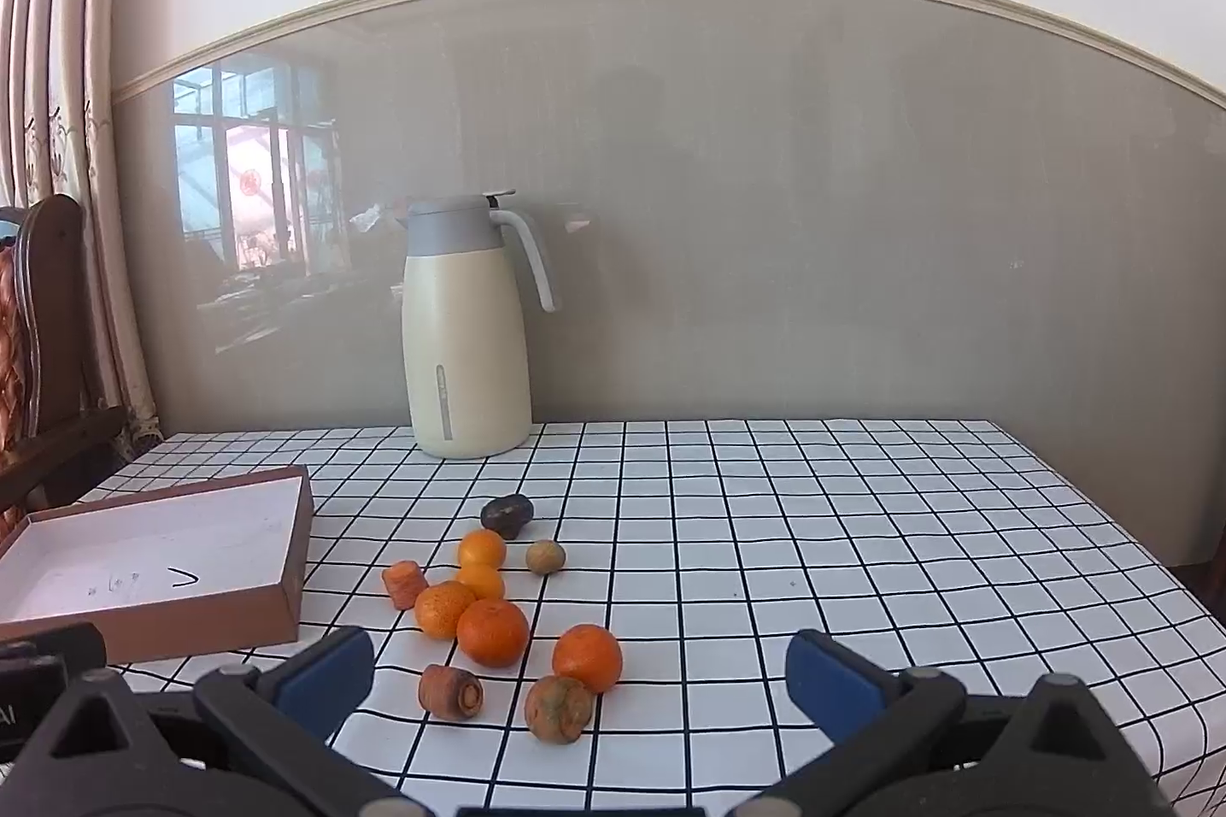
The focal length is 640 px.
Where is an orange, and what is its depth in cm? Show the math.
Location: (586, 656)
Opposite edges: (558, 640), (621, 671)
Span in the image = √((621 - 558)² + (671 - 640)²) = 70 px
True span ≈ 3.8 cm
Depth = focal length × true span / span in the image = 640 × 3.8 / 70 = 34.7 cm
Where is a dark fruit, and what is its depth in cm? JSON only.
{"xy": [510, 514], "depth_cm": 48.9}
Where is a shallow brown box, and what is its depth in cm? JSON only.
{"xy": [230, 541], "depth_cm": 49.9}
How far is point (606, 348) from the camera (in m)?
0.726
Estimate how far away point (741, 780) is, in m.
0.271
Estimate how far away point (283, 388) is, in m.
0.787
